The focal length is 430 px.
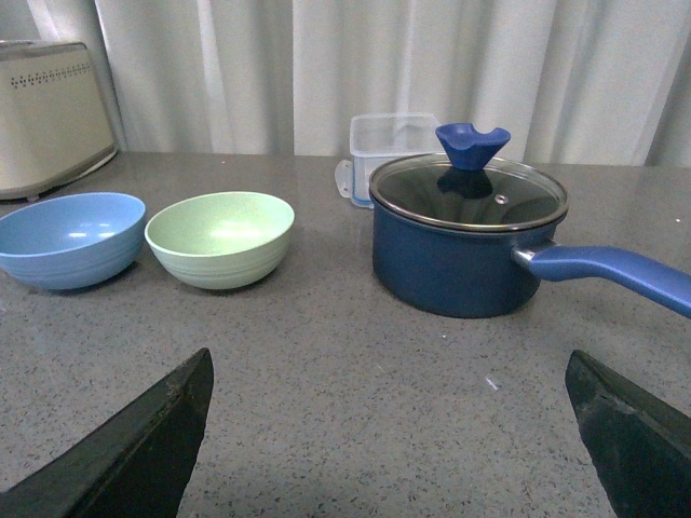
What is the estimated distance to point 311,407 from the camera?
281 mm

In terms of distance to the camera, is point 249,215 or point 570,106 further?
point 570,106

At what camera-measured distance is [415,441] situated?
0.258 metres

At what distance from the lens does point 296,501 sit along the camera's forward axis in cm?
22.8

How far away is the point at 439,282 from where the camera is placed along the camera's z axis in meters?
0.345

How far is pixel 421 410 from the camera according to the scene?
0.279 meters

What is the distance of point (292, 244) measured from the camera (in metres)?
0.473

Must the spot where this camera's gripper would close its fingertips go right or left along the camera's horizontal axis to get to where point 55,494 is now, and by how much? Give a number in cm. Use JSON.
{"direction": "left", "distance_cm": 4.8}

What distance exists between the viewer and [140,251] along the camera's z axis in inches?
18.08

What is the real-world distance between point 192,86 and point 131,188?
0.222m

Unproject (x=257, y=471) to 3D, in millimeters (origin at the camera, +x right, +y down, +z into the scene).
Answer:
(-50, 117, 243)

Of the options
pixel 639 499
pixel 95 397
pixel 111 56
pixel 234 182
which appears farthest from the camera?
pixel 111 56

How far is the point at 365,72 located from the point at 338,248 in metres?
0.373

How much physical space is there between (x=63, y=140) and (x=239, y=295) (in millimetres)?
440

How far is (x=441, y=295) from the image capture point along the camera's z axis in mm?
351

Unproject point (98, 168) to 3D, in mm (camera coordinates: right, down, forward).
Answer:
(-410, -158, 708)

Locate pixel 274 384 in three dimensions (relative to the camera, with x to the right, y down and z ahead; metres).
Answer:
(-0.049, 0.084, 0.299)

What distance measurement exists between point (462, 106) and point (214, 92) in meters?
0.415

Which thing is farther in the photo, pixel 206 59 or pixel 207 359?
pixel 206 59

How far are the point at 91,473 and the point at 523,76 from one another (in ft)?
2.407

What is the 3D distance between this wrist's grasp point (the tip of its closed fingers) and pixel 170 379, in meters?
0.046

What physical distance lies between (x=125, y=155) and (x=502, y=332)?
71.5 centimetres

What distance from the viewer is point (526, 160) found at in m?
0.744

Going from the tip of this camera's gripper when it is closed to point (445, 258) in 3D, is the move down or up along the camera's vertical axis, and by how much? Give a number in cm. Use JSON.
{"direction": "up", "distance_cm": 2.7}

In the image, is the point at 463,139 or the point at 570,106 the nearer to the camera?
the point at 463,139

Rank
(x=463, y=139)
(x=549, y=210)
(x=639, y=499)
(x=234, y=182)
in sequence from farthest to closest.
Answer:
1. (x=234, y=182)
2. (x=463, y=139)
3. (x=549, y=210)
4. (x=639, y=499)

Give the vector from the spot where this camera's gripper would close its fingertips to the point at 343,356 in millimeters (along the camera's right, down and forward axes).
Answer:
(-9, 47, 221)
